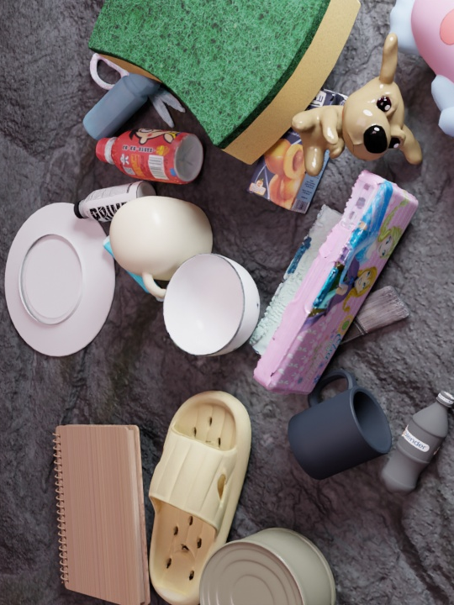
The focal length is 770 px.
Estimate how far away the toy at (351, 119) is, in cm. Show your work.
Opposite edges: (389, 33), (417, 164)
Physical size ≈ 12.7 cm
Size in pixels = √((417 - 389)² + (164 - 33)²) = 134 px
Depth = focal length · physical size / size in pixels = 770 · 12.7 / 134 = 73.0 cm
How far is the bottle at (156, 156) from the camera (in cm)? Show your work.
Opposite edges: (95, 148), (203, 160)
Physical size ≈ 13.0 cm
Size in pixels = √((203 - 95)² + (160 - 148)²) = 109 px
Depth = focal length · physical size / size in pixels = 770 · 13.0 / 109 = 91.8 cm
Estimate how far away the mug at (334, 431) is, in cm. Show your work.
Opposite edges: (289, 444), (381, 406)
Physical size ≈ 10.1 cm
Size in pixels = √((381 - 289)² + (444 - 406)²) = 100 px
Depth = focal length · physical size / size in pixels = 770 · 10.1 / 100 = 77.8 cm
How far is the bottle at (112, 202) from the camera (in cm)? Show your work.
Opposite edges: (80, 218), (145, 181)
Physical size ≈ 9.4 cm
Size in pixels = √((145 - 80)² + (218 - 181)²) = 75 px
Depth = focal length · physical size / size in pixels = 770 · 9.4 / 75 = 96.5 cm
